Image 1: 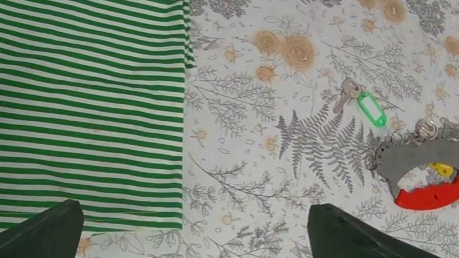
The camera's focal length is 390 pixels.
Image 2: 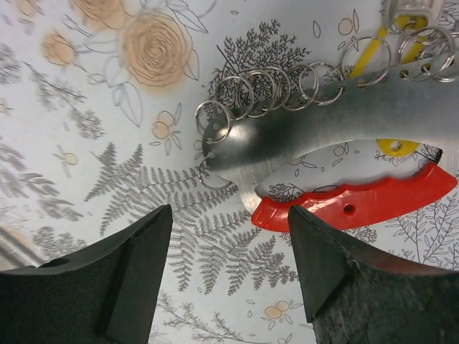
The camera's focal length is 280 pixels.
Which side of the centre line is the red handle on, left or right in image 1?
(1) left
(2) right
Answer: (2)
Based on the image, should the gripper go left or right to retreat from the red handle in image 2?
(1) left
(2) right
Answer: (1)
